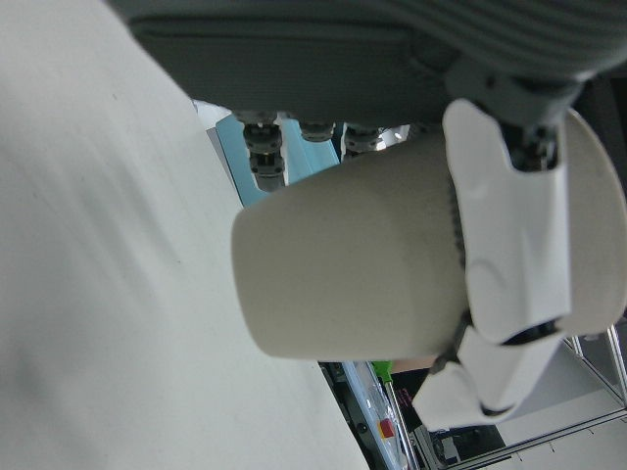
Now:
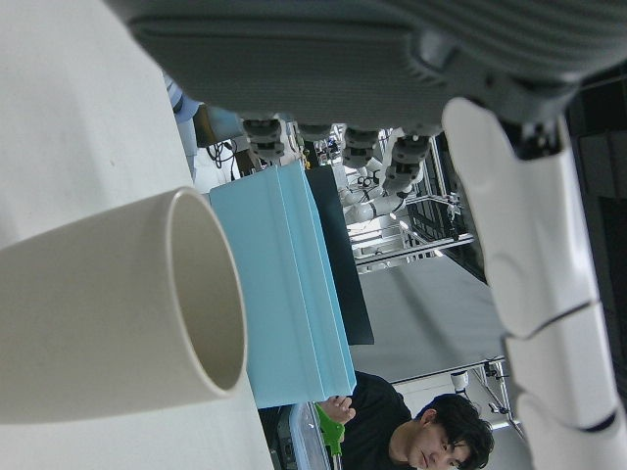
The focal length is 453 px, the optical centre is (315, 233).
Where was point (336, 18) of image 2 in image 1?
on the gripper
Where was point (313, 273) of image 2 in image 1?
hidden
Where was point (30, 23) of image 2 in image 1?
out of view
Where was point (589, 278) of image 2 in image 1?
on the gripper
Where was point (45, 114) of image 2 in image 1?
[32, 44]
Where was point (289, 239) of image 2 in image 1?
[305, 160]
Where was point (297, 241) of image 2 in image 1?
[314, 160]
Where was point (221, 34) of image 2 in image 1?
on the gripper
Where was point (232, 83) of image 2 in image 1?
on the gripper
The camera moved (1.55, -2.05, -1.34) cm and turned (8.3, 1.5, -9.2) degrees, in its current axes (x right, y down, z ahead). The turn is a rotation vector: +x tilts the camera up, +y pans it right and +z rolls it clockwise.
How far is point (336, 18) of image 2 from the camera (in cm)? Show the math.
In image 1: it moves with the camera, so can't triangulate
Depth ≈ 7.1 cm
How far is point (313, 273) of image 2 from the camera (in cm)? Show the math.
In image 1: hidden, so can't triangulate
Depth ≈ 61.1 cm
